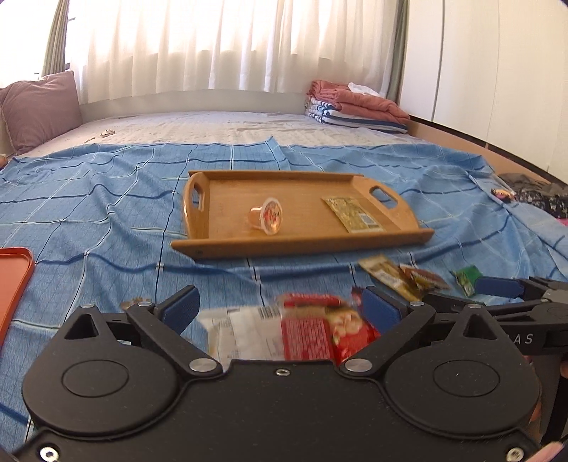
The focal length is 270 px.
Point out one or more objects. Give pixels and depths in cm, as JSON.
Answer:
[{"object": "wooden tray", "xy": [391, 236], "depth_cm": 34.9}, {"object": "flat yellow packet", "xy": [353, 214], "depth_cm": 41.5}, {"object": "jelly cup", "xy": [267, 216], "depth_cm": 34.3}]

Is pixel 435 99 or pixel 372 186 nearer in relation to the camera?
pixel 372 186

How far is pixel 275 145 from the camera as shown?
2.364 ft

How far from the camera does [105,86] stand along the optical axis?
1.215 metres

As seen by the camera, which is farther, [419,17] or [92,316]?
[419,17]

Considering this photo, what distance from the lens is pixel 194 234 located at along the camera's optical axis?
301mm

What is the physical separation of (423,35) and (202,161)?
154.7cm

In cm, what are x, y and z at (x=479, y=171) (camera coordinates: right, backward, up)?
(70.0, -74.1, 18.5)

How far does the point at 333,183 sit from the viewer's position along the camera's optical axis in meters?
0.540

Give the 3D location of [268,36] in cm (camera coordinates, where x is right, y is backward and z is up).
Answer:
(-8.8, -132.1, 113.7)

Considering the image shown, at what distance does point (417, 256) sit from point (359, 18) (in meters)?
1.820

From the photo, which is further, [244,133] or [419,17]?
[419,17]

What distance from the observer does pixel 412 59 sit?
130.6cm

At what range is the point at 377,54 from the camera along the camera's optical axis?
152.0 cm

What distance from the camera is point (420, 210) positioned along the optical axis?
484mm

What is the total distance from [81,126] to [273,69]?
48.61 inches

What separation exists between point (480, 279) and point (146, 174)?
556 millimetres

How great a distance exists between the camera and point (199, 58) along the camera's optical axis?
1.315m
